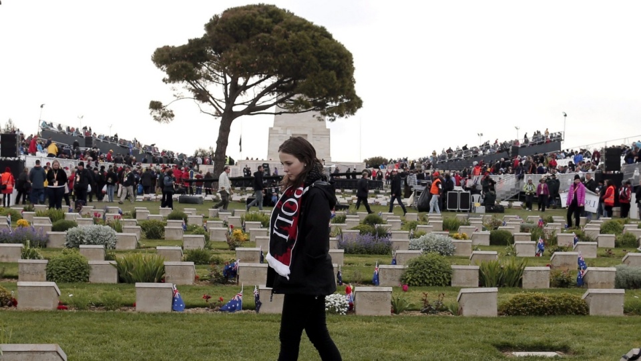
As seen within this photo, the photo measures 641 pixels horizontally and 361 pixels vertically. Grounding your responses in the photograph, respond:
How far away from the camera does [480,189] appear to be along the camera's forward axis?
38438 mm

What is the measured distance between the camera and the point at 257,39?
4088cm

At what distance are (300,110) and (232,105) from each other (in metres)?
3.59

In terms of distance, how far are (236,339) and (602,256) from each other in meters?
10.0

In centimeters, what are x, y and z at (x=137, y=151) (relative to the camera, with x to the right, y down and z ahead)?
(-1292, -207, 5988)

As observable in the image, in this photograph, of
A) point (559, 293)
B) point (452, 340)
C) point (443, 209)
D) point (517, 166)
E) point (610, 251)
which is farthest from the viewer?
point (517, 166)

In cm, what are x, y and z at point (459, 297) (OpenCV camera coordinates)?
(153, 129, 936)

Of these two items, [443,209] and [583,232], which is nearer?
[583,232]

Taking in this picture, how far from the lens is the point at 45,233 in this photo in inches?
626

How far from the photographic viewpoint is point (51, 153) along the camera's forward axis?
36.4 meters

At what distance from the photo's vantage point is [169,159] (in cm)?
5791

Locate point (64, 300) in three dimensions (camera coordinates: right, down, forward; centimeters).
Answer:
(-293, 137, 970)

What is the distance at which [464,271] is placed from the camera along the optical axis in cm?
1135

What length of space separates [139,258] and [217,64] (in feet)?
105

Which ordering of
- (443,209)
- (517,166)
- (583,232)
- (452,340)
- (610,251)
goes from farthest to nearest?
(517,166) → (443,209) → (583,232) → (610,251) → (452,340)

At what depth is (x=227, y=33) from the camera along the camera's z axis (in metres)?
41.8

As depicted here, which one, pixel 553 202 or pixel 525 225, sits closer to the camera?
pixel 525 225

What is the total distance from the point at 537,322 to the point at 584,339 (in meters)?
0.94

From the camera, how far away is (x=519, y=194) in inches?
1483

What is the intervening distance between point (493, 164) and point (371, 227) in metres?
34.0

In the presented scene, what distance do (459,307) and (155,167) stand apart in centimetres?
4179

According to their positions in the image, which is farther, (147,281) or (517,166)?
(517,166)

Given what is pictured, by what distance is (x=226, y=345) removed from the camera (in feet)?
24.9
